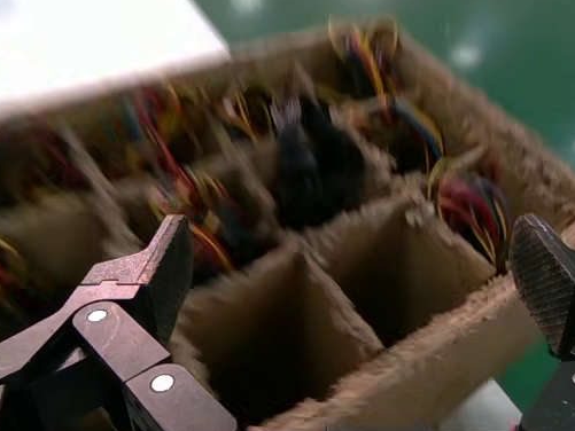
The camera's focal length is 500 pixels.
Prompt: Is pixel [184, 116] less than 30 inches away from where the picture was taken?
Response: yes

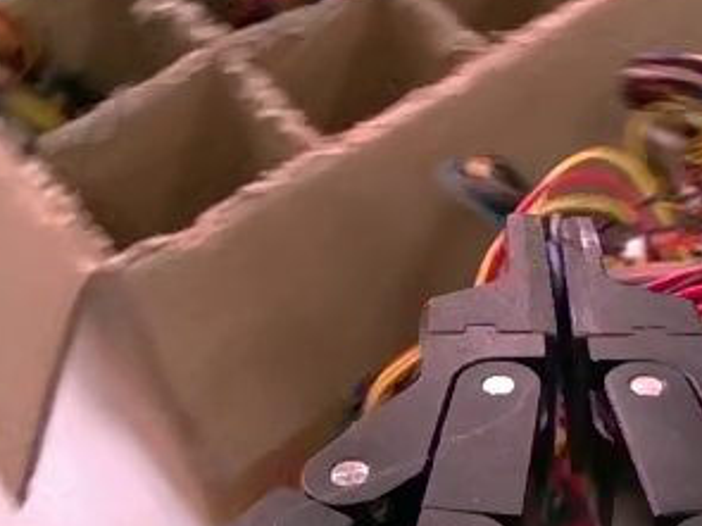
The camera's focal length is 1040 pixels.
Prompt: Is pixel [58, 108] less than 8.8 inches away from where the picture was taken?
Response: no

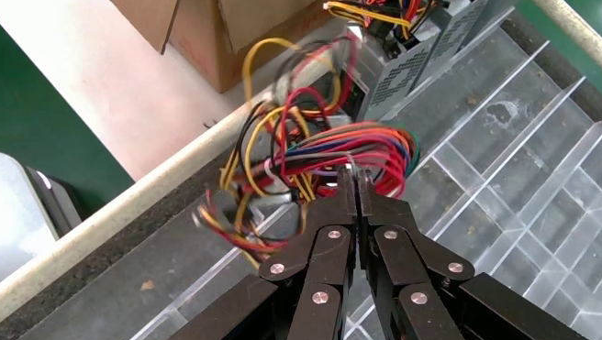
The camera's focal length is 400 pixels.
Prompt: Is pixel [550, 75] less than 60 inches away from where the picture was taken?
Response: yes

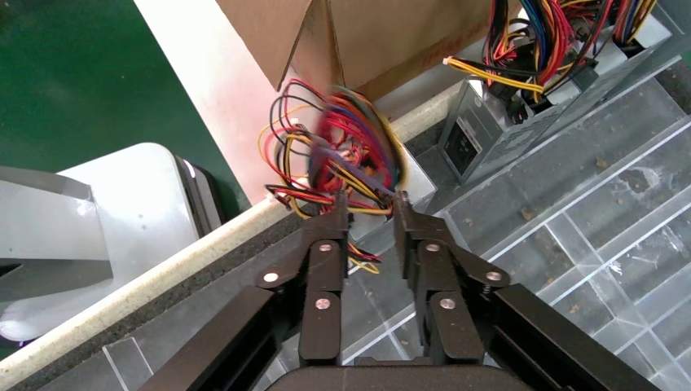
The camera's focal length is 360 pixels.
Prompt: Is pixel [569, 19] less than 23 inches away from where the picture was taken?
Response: yes

